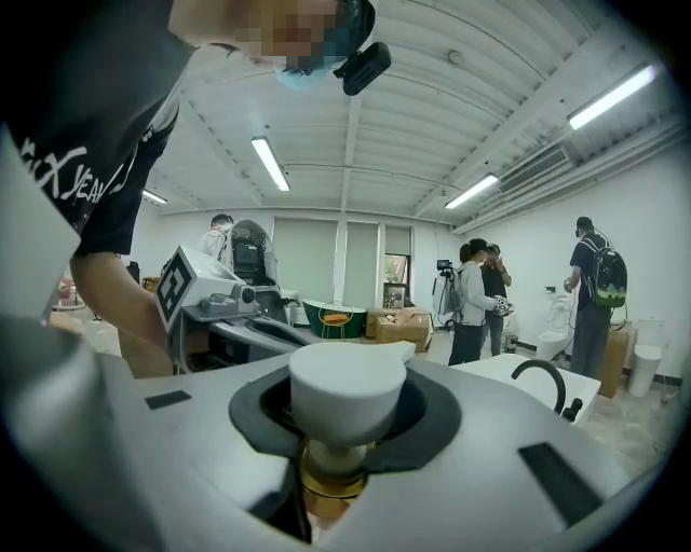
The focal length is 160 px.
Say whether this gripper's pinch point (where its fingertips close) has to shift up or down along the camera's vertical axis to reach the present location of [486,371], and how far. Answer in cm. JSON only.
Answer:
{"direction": "down", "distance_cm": 67.9}

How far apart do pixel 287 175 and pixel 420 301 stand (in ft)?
14.367

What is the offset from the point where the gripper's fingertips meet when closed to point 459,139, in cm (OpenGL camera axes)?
(159.2, 191.6, -154.2)

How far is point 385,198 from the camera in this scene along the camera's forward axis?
3.764 metres

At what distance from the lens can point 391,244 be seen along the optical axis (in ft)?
14.174

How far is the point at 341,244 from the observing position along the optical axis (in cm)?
420.6

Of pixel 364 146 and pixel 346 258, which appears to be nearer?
pixel 364 146

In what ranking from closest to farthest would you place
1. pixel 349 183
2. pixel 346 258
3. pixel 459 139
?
pixel 459 139, pixel 349 183, pixel 346 258

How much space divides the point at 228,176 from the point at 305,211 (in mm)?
2051

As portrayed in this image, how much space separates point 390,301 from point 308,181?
352.1cm

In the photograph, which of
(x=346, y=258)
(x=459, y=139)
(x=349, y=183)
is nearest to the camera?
(x=459, y=139)

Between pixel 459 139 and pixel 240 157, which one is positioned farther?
pixel 240 157

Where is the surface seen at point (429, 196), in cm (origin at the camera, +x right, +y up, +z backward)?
(185.8, 168.9, -328.6)

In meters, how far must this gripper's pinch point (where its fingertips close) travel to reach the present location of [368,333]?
3.545

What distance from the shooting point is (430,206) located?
3486 millimetres

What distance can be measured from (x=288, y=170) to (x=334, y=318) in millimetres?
2927

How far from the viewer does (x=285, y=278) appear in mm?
4059

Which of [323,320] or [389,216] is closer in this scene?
[323,320]

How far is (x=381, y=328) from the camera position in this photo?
2771 millimetres

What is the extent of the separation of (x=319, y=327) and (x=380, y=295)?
6.126ft

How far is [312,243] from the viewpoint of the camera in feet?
13.703

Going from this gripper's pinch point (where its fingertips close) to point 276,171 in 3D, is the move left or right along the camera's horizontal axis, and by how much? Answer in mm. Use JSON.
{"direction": "left", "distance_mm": 1124}

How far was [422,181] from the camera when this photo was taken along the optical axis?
113.92 inches

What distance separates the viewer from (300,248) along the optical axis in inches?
163.27

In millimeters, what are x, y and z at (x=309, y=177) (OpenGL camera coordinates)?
(-776, 1918, -3018)

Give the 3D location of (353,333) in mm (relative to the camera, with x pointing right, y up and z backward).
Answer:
(133, -1332, -3314)

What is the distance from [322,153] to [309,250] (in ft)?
7.796
